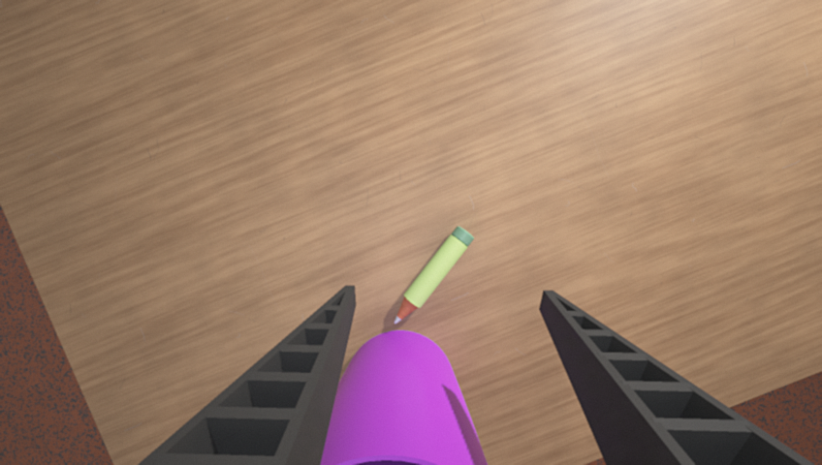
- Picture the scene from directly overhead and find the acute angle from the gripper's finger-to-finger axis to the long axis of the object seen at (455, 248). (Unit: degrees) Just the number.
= 53
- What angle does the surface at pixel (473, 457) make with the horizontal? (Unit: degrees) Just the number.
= 89
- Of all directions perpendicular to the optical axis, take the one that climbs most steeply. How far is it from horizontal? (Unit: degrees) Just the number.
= 2
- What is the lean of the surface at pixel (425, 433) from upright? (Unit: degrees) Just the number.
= 1
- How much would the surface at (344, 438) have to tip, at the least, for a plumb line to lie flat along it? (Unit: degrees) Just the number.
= 1
